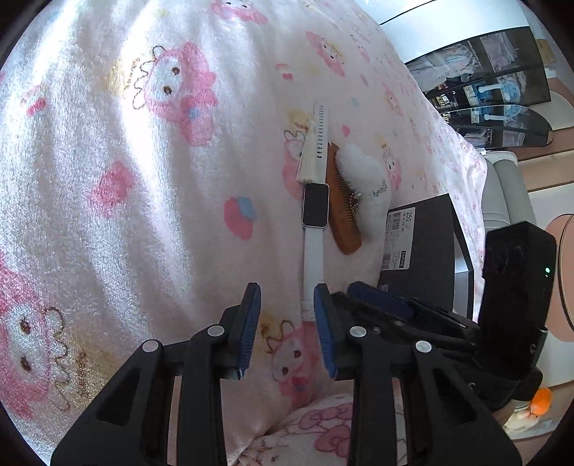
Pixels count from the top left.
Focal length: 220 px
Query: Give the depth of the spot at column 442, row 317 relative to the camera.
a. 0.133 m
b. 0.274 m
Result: a
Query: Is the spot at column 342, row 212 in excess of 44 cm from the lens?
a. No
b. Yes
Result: a
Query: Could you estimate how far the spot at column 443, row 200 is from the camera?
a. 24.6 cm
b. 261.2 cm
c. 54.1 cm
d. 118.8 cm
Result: a
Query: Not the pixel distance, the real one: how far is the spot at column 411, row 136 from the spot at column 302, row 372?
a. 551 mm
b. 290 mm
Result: a
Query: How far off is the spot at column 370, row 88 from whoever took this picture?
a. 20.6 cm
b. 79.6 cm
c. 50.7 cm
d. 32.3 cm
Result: d
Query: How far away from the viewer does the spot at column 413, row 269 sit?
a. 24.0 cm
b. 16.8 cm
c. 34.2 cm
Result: a
